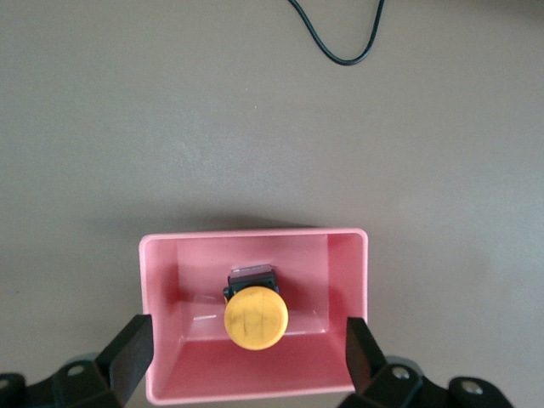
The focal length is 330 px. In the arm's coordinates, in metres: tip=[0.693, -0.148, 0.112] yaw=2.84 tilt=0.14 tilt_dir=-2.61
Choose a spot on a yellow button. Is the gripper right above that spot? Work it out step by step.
Yellow button: pixel (255, 319)
Spot straight below the gripper: (250, 303)
Error right in the image ≈ 0.003 m
Error up in the image ≈ -0.010 m
Image right, in the arm's axes = (cos(yaw), sin(yaw)) = (cos(2.84), sin(2.84)) = (-0.955, 0.297)
Image up, in the arm's axes = (-sin(yaw), cos(yaw)) = (-0.297, -0.955)
Move = error right × image right + error up × image up = 0.003 × (-0.955, 0.297) + (-0.010) × (-0.297, -0.955) = (0.000, 0.010) m
Target = tip + move = (0.693, -0.148) + (0.000, 0.010) = (0.693, -0.138) m
Distance to move = √(0.000² + 0.010²) = 0.010 m
Lined up (within 0.02 m)? 0.010 < 0.02, so yes
